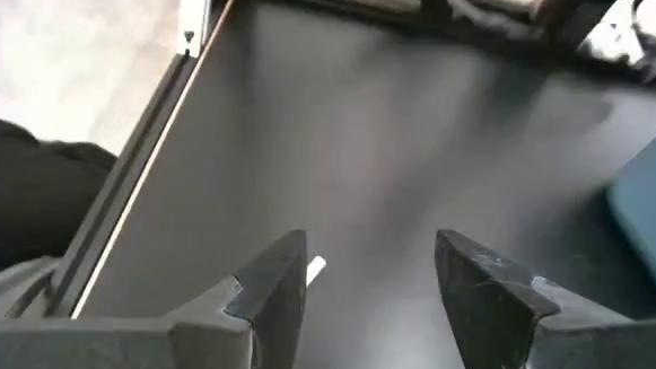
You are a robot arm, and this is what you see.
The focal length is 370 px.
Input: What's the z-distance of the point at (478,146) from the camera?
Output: Its depth is about 33.1 cm.
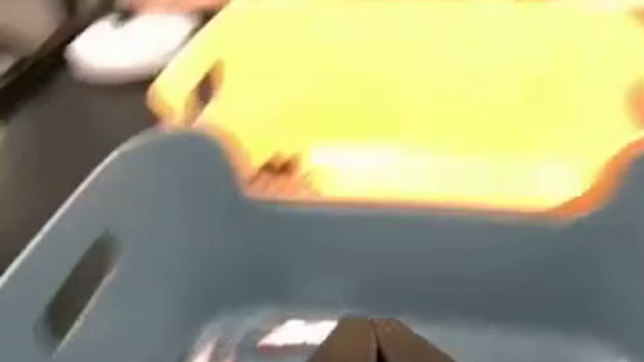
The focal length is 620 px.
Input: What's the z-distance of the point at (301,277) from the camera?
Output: Its depth is about 35.4 cm.
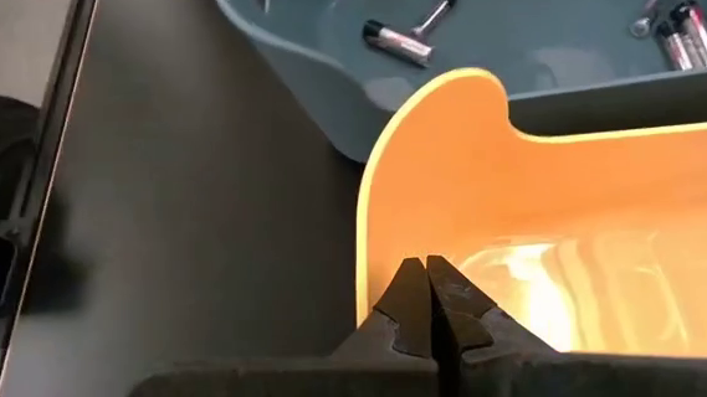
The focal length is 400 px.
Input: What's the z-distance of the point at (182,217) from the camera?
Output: Its depth is about 25.0 cm.
